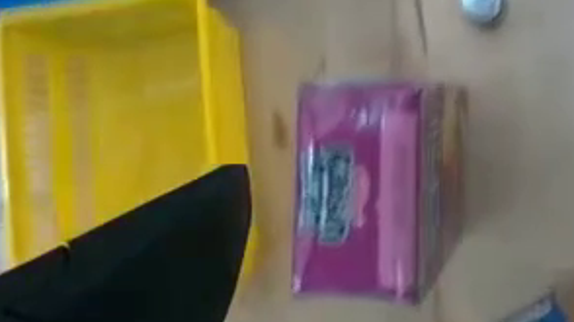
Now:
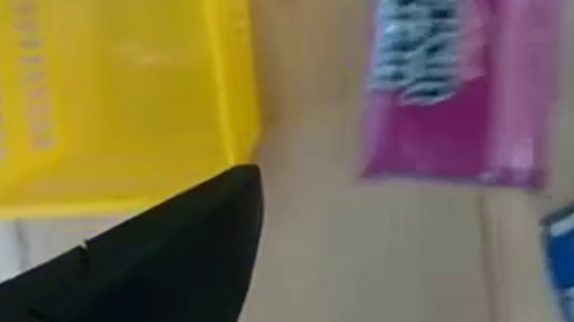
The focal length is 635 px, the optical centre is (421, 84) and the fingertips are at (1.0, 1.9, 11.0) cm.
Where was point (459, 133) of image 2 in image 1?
[355, 264]
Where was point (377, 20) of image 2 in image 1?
[302, 182]
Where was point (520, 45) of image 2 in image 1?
[390, 202]
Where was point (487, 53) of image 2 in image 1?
[369, 207]
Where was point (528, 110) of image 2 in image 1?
[399, 247]
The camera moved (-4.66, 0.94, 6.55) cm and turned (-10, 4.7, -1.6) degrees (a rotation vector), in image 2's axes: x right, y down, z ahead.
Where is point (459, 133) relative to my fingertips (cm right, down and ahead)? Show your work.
Match in image 1: (355, 264)
Lens distortion: small
Corrected for the turn = (355, 264) rotated by (10, -4.7, 1.6) degrees = (301, 148)
Parallax in x = 301 - 459 = -158 px
Pixels from centre = 301 - 421 = -120 px
Depth = (focal length * move right - pixels from centre * move ahead) / parallax = (635 * (-4.66) - (-120) * 6.55) / (-158) = (-2959.1 - (-786)) / (-158) = -2173.1 / (-158) = 13.8 cm
Right of the camera = (x - centre x) * depth / focal length = (459 - 421) * 13.8 / 635 = 0.8 cm
Down from the camera = (y - centre y) * depth / focal length = (133 - 84) * 13.8 / 635 = 1.1 cm
Offset = (right, down, depth) - fingertips = (0.8, 1.1, 13.8) - (1.0, 1.9, 11.0) = (-0.2, -0.8, 2.8) cm
Is that point where the fingertips would close? no
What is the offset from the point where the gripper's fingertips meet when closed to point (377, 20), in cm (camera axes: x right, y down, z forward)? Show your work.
Match in image 1: (302, 182)
Lens distortion: small
Corrected for the turn = (302, 182) rotated by (10, -4.7, 1.6) degrees = (247, 67)
Parallax in x = 247 - 377 = -130 px
Pixels from centre = 247 - 421 = -174 px
Depth = (focal length * move right - pixels from centre * move ahead) / parallax = (635 * (-4.66) - (-174) * 6.55) / (-130) = (-2959.1 - (-1139.7)) / (-130) = -1819.4 / (-130) = 14.0 cm
Right of the camera = (x - centre x) * depth / focal length = (377 - 421) * 14.0 / 635 = -1.0 cm
Down from the camera = (y - centre y) * depth / focal length = (20 - 84) * 14.0 / 635 = -1.4 cm
Offset = (right, down, depth) - fingertips = (-1.0, -1.4, 14.0) - (1.0, 1.9, 11.0) = (-2.0, -3.3, 3.0) cm
Is that point where the fingertips would close? no
